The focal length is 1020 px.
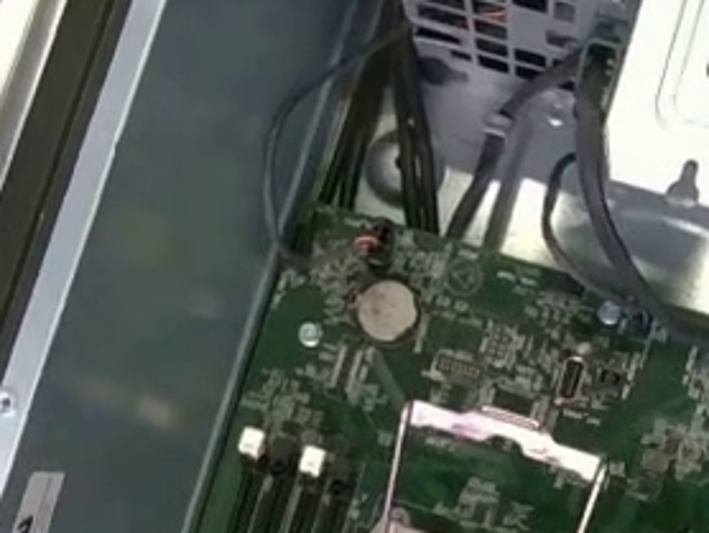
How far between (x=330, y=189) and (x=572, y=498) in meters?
0.138

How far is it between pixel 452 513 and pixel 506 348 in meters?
0.058

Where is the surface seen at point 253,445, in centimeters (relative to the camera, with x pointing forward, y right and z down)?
(32.4, -3.1, 5.7)

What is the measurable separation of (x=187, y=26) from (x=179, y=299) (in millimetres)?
78

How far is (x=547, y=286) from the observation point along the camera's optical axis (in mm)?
338

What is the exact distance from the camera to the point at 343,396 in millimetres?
342

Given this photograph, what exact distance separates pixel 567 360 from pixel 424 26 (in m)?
0.120

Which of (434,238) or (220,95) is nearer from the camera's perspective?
(220,95)

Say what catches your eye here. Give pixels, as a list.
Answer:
- cpu cover (467, 424)

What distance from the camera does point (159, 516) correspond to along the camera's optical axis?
1.021ft

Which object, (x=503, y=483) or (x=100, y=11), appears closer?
(x=100, y=11)

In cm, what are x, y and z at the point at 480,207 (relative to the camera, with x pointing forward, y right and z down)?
(36.3, 4.5, -2.0)

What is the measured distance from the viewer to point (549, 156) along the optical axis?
0.361 metres

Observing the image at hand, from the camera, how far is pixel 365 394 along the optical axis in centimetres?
34.0

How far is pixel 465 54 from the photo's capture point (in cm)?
35.8

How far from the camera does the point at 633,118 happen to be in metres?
0.261

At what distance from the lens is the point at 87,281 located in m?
0.214

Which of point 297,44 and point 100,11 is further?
point 297,44
